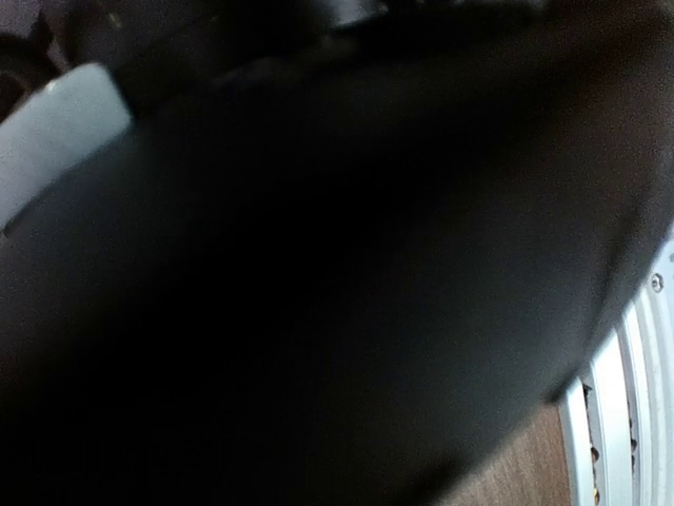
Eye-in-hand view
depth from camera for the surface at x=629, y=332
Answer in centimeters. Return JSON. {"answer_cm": 13}
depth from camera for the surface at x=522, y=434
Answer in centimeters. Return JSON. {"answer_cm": 12}
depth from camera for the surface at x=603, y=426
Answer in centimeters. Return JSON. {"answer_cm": 12}
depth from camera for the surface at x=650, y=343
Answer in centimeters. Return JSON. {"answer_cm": 13}
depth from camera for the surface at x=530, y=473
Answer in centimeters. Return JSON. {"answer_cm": 12}
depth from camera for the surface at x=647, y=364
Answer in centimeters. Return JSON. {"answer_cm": 13}
